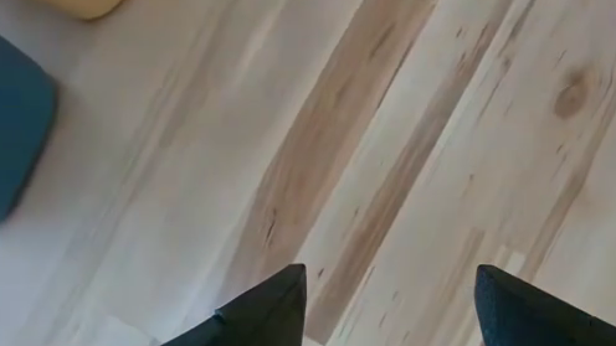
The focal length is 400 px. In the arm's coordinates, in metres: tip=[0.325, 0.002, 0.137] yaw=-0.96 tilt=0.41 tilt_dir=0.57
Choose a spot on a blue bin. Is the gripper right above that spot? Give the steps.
Blue bin: at (5, 83)
Where the gripper would land: (373, 259)
Error right in the picture ≈ -0.197 m
Error up in the picture ≈ 0.095 m
Picture right, in the arm's axes = (cos(yaw), sin(yaw)) = (cos(-0.96), sin(-0.96)) = (0.574, -0.819)
Picture up, in the arm's axes = (-sin(yaw), cos(yaw)) = (0.819, 0.574)
Move = error right · picture right + error up · picture up = -0.197 · (0.574, -0.819) + 0.095 · (0.819, 0.574) = (-0.035, 0.216) m
Goal = tip + move = (0.325, 0.002) + (-0.035, 0.216) = (0.290, 0.218) m
Length of the move = √((-0.035)² + 0.216²) = 0.219 m
Lined up (within 0.02 m)? 0.219 ≥ 0.02, so no
